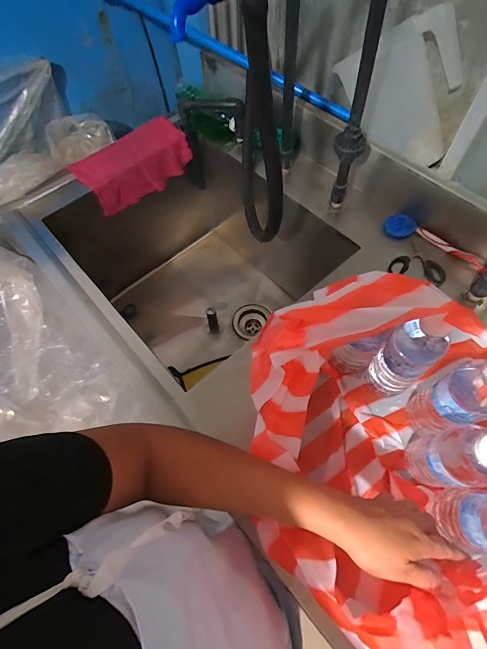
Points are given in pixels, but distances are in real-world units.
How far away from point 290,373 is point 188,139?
753 mm

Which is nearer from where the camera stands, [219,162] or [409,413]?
[409,413]

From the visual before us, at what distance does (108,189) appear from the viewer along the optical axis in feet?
2.760

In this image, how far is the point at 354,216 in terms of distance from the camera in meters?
0.736

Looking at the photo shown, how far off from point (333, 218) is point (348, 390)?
1.276 ft

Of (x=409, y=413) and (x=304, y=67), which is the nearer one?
(x=409, y=413)

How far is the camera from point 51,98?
885 mm

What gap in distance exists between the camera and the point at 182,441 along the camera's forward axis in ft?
1.185

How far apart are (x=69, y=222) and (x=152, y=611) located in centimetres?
87.2

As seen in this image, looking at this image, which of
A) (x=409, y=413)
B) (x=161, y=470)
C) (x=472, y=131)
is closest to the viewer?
(x=161, y=470)

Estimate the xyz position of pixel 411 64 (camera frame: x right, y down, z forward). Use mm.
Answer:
(268, -415, 561)

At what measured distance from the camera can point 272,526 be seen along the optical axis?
383 mm

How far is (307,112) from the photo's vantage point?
743mm

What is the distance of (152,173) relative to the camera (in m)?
0.893

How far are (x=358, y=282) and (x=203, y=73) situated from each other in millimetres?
837

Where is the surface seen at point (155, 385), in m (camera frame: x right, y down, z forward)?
(-0.149, 0.104, 0.594)

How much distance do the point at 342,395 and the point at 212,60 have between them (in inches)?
34.92

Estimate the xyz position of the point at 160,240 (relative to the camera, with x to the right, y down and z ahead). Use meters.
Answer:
(-0.266, -0.269, 1.126)

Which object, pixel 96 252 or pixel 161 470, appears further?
pixel 96 252

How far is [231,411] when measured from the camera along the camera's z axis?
21.98 inches

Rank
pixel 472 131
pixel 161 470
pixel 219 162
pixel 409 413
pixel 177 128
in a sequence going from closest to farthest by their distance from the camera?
1. pixel 161 470
2. pixel 409 413
3. pixel 472 131
4. pixel 177 128
5. pixel 219 162

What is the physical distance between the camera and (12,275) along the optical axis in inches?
29.13

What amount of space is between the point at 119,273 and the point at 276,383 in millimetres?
911
